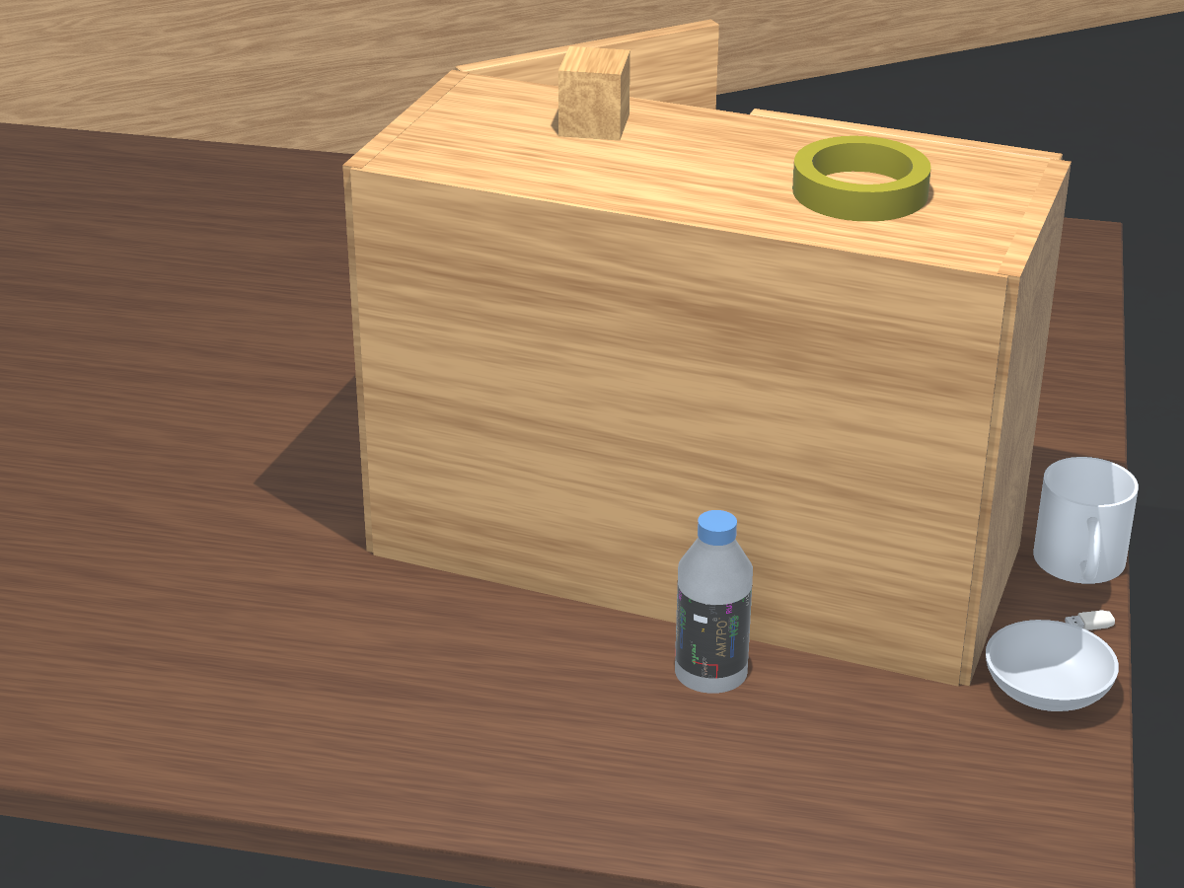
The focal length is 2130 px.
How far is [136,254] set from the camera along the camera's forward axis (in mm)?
2343

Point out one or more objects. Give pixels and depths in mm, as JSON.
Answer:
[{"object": "USB stick", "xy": [1092, 620], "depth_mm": 1760}, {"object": "bottle", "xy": [713, 608], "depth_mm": 1646}]

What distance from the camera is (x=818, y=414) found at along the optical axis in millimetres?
1619

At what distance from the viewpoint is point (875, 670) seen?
5.631 feet

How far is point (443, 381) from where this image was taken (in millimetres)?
1730

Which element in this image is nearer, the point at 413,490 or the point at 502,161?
the point at 502,161

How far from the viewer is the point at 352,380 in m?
2.109

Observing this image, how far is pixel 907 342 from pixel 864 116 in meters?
3.166

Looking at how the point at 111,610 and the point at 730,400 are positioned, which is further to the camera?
the point at 111,610

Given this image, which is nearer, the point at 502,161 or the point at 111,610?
the point at 502,161

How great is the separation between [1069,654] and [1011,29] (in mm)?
3535

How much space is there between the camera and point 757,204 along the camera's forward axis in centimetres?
160.7

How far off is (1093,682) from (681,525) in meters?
0.350

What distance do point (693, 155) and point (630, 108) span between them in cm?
10.6

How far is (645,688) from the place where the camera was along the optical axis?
1695 mm

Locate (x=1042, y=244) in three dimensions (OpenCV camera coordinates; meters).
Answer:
(0.338, -0.150, 1.598)

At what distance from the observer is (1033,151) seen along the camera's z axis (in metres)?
1.693

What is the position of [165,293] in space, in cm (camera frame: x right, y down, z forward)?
(-45.3, -16.0, 226.4)
